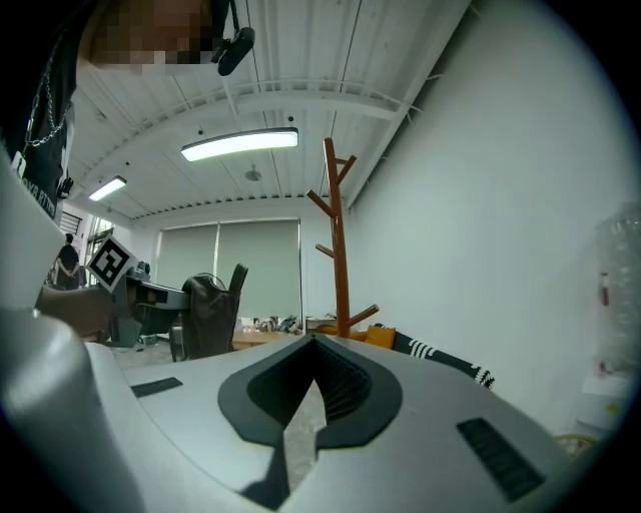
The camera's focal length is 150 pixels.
Find a rack and give the pixel. Return JSON.
=> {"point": [340, 249]}
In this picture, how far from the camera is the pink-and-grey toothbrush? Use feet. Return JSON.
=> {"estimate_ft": null}
